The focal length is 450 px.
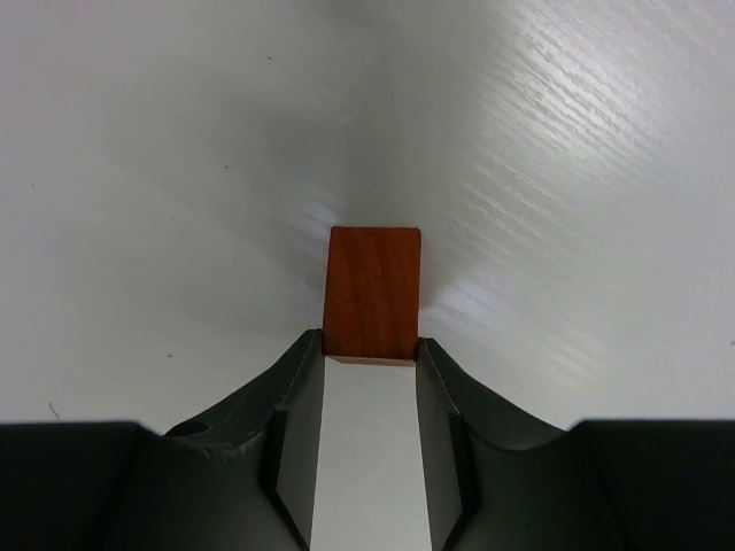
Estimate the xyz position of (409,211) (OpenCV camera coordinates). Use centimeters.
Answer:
(1.0, -2.2, 14.1)

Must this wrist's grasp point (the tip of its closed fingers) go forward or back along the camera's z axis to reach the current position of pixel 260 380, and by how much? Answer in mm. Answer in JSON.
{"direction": "back", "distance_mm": 47}

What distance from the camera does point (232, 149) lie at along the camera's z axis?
13.6 cm

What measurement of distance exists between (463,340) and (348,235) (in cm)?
5.9

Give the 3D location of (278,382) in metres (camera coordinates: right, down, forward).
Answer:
(-0.021, 0.022, 0.099)

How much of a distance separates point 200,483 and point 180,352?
0.149 m

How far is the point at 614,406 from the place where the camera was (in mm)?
175

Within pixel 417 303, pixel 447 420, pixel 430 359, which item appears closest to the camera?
pixel 447 420

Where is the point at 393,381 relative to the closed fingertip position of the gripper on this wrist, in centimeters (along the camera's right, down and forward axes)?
(1.0, 1.8, 3.1)

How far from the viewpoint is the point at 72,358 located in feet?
0.628

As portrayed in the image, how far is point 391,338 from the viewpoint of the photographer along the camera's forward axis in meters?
0.140

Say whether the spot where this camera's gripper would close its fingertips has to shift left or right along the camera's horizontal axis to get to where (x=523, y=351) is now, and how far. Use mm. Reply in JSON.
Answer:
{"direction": "right", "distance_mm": 57}

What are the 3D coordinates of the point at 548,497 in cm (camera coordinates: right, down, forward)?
(1.7, 2.2, 4.4)

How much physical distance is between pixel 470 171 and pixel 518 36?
1.44 inches

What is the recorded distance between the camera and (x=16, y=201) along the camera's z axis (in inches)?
6.04

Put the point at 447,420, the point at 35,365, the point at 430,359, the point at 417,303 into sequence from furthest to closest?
the point at 35,365
the point at 417,303
the point at 430,359
the point at 447,420

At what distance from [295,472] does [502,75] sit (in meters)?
0.109

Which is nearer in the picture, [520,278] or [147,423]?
[520,278]

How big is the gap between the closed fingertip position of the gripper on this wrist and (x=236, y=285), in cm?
5.3

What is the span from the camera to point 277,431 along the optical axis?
0.078 metres

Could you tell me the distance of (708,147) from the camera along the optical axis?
0.122 metres

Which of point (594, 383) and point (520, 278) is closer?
point (520, 278)

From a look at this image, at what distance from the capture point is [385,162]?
0.134 m

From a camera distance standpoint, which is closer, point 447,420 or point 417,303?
point 447,420

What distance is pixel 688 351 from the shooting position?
0.158 m

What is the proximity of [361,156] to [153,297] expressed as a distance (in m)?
0.097

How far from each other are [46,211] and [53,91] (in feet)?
0.142
